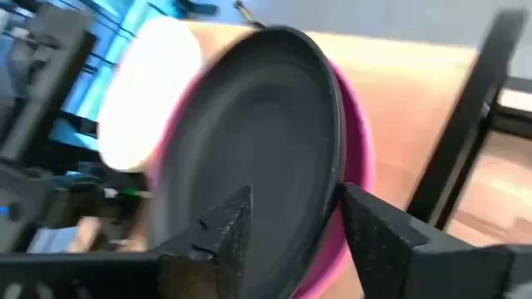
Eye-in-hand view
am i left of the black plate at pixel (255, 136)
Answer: No.
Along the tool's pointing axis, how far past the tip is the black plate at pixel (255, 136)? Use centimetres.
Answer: Roughly 9.5 centimetres ahead of the tips.
